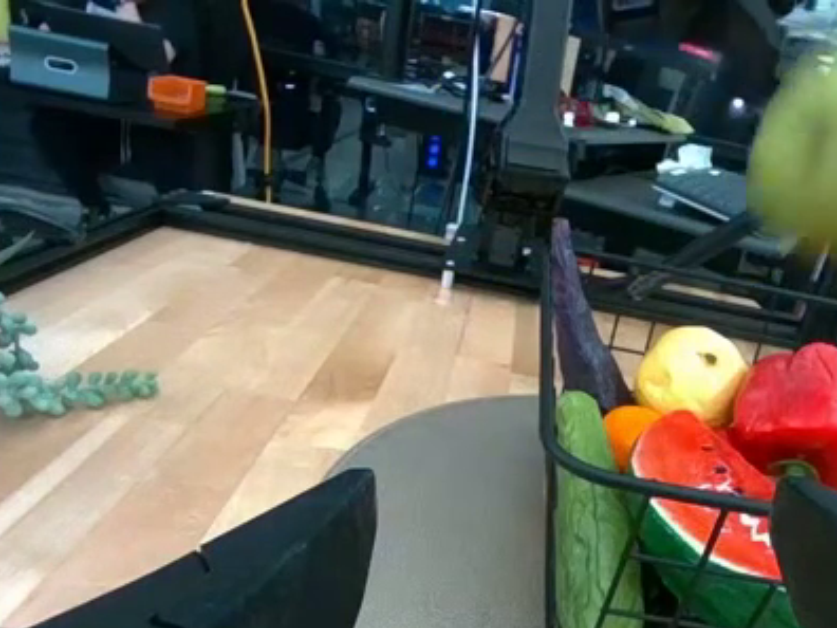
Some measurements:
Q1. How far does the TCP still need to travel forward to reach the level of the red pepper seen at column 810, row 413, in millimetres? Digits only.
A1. 250

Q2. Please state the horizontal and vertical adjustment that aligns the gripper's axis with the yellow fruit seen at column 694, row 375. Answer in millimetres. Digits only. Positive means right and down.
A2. (100, 83)

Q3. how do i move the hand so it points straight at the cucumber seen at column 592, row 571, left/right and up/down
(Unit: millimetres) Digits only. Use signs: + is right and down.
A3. (23, 122)

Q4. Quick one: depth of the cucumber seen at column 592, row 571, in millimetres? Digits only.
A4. 298

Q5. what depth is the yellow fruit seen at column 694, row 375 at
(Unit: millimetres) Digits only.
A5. 424

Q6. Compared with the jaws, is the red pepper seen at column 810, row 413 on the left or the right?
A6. right

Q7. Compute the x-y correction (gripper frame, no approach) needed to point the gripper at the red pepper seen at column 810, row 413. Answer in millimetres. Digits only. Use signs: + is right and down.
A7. (150, 86)

